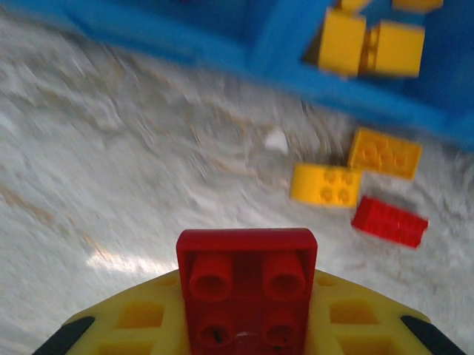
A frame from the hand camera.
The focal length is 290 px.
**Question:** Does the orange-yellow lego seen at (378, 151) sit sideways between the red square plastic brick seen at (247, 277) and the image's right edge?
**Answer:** yes

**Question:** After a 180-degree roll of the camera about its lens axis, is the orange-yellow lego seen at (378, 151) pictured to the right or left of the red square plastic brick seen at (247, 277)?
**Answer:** left

